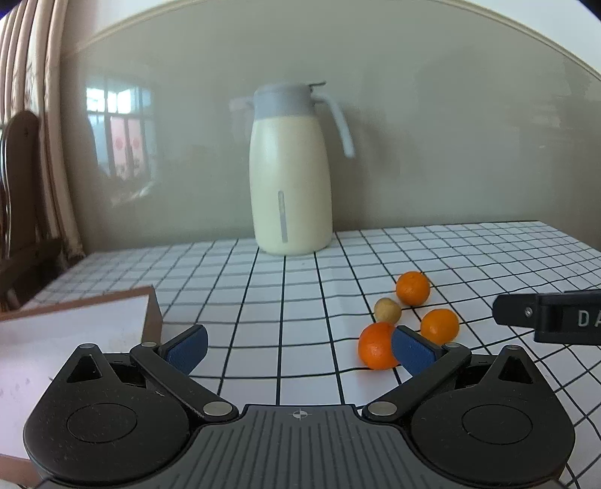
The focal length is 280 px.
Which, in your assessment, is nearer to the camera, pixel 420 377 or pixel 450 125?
pixel 420 377

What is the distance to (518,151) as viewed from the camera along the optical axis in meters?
0.507

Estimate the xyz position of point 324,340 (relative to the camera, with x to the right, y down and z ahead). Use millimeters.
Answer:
(22, 75, 254)

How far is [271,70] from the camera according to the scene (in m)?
0.456

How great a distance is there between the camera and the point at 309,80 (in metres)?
0.466

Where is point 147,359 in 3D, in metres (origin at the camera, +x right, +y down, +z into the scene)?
(-0.051, 0.033, 0.080)

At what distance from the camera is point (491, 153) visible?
514mm

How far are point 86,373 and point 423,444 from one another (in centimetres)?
10.3

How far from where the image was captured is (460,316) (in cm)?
26.1

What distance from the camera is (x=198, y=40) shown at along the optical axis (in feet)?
1.382

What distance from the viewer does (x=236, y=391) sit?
7.86 inches

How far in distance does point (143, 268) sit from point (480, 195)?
2.386 ft

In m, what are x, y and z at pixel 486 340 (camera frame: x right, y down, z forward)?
(0.179, 0.077, 0.219)

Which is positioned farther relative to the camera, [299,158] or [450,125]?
[450,125]

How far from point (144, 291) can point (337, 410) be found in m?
0.271

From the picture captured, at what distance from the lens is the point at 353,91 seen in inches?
18.73

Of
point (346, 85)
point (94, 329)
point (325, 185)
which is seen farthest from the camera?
point (346, 85)

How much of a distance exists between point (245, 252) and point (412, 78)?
0.489 meters

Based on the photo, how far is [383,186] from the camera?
0.545m

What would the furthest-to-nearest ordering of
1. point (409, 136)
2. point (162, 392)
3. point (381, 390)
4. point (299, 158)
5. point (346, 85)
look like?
point (409, 136) → point (346, 85) → point (299, 158) → point (381, 390) → point (162, 392)

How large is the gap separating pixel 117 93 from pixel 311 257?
567 millimetres

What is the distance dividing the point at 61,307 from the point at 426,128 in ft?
2.262

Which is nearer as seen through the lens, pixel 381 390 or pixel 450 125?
pixel 381 390
